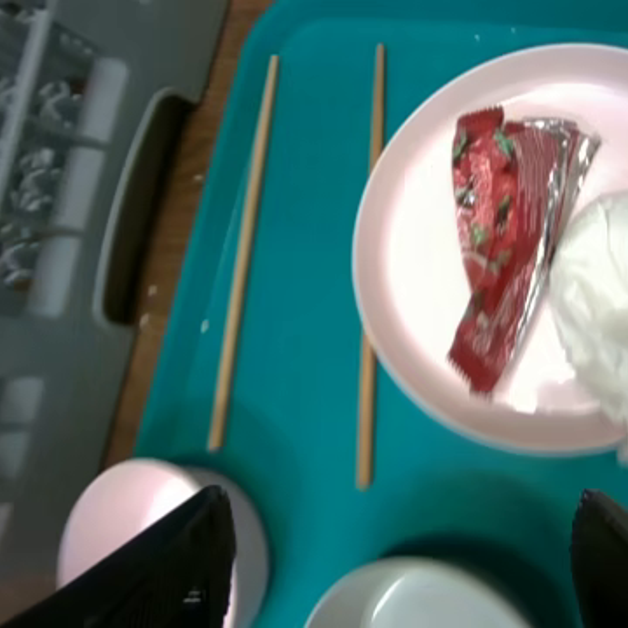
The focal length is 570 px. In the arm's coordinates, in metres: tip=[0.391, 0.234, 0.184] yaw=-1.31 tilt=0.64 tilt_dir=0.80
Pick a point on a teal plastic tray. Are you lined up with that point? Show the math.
Teal plastic tray: at (461, 489)
Spot straight below the gripper: (536, 428)
Gap right in the picture ≈ -0.039 m
Gap up in the picture ≈ -0.032 m
Picture right, in the arm's axes = (cos(yaw), sin(yaw)) = (cos(-1.31), sin(-1.31)) = (0.258, -0.966)
Picture up, in the arm's axes = (-sin(yaw), cos(yaw)) = (0.966, 0.258)
Move = gap right × picture right + gap up × picture up = -0.039 × (0.258, -0.966) + (-0.032) × (0.966, 0.258) = (-0.041, 0.029) m
New position = tip + move = (0.391, 0.234) + (-0.041, 0.029) = (0.350, 0.263) m
Length of the move = √((-0.041)² + 0.029²) = 0.050 m
Lined up (within 0.02 m)? 0.050 ≥ 0.02, so no
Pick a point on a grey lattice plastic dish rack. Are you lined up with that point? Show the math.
Grey lattice plastic dish rack: at (11, 128)
Spot straight below the gripper: (536, 428)
Gap right in the picture ≈ -0.248 m
Gap up in the picture ≈ 0.147 m
Picture right, in the arm's axes = (cos(yaw), sin(yaw)) = (cos(-1.31), sin(-1.31)) = (0.258, -0.966)
Picture up, in the arm's axes = (-sin(yaw), cos(yaw)) = (0.966, 0.258)
Move = gap right × picture right + gap up × picture up = -0.248 × (0.258, -0.966) + 0.147 × (0.966, 0.258) = (0.078, 0.277) m
New position = tip + move = (0.391, 0.234) + (0.078, 0.277) = (0.469, 0.511) m
Length of the move = √(0.078² + 0.277²) = 0.288 m
Lined up (within 0.02 m)? 0.288 ≥ 0.02, so no
